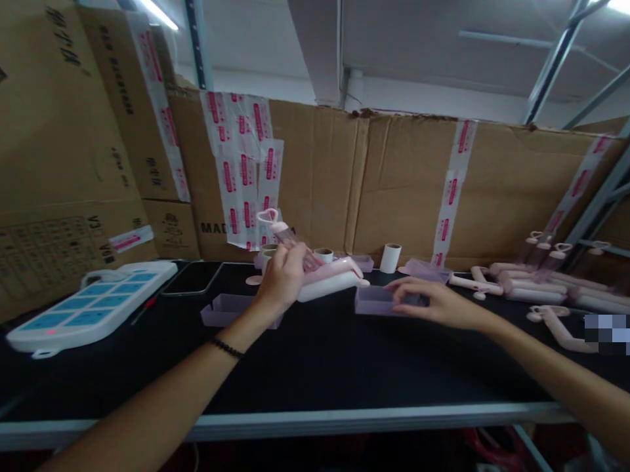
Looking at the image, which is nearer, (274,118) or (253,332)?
(253,332)

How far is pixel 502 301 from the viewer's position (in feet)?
1.424

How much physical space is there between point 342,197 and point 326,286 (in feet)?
1.010

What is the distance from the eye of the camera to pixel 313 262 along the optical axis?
0.333 m

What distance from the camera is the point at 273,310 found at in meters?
0.260

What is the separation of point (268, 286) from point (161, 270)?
36.1 cm

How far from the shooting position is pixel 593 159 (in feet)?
1.361

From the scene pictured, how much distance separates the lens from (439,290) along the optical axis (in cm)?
28.2

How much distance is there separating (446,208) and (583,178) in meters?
0.368

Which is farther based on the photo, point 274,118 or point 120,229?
point 120,229

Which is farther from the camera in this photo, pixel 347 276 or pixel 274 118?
pixel 274 118

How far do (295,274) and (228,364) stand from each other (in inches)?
5.21

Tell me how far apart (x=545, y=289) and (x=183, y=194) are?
86.9 cm

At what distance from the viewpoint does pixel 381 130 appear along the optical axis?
0.451m

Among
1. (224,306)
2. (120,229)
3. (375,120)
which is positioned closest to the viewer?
(224,306)

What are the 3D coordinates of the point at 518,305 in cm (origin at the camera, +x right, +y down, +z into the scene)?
(47.5, 21.6, 41.9)

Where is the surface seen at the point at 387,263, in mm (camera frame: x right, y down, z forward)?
(202, 101, 558)

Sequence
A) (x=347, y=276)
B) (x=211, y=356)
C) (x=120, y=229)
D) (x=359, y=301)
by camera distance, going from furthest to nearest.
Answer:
(x=120, y=229), (x=359, y=301), (x=347, y=276), (x=211, y=356)

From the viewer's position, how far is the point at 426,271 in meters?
0.524

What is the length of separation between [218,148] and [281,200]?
181mm

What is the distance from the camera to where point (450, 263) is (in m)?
0.573

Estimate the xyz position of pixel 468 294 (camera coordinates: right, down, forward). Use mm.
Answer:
(386, 197, 475)

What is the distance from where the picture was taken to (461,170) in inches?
18.46
